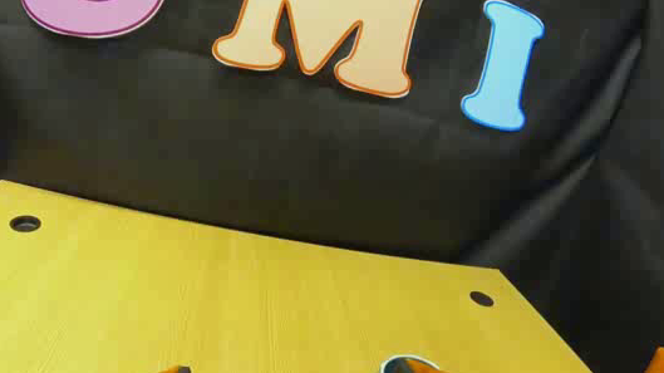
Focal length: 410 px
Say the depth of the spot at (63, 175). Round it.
About 60 centimeters.

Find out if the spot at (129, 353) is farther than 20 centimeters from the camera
yes

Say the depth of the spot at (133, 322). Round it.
Roughly 42 centimeters from the viewpoint.

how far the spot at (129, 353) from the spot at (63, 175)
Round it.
Roughly 42 centimeters in a straight line.

